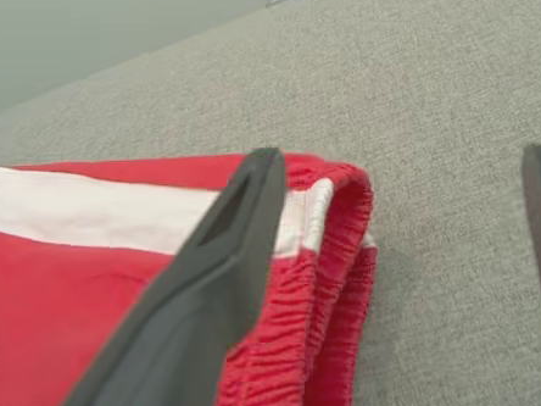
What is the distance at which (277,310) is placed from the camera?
17.1 cm

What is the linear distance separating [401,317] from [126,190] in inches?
5.45

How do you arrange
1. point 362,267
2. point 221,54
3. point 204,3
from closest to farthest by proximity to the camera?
point 362,267, point 221,54, point 204,3

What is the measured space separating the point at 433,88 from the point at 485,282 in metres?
0.111

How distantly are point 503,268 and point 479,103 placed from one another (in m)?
0.088

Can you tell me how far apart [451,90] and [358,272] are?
0.357 feet

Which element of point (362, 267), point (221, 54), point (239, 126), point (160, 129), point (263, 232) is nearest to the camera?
point (263, 232)

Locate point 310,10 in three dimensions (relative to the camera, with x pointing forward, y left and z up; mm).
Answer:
(406, -27, 132)

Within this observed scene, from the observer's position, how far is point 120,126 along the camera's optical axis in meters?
0.383

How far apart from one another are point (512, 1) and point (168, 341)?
0.944ft

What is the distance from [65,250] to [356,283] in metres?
0.137

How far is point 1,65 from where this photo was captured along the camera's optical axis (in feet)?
2.918

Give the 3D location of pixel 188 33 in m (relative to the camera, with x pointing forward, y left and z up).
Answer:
(0.838, 0.112, 0.232)

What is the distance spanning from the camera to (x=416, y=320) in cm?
20.0

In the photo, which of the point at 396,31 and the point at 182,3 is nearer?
the point at 396,31

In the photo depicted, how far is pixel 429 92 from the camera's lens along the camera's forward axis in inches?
10.74

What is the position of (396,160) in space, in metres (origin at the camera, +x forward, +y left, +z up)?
(0.251, -0.053, 0.017)

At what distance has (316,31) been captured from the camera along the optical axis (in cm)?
37.0

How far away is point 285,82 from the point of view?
1.098 ft

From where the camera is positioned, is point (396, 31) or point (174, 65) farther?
point (174, 65)

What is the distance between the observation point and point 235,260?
87 mm

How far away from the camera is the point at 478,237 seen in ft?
0.685

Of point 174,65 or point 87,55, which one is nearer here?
point 174,65
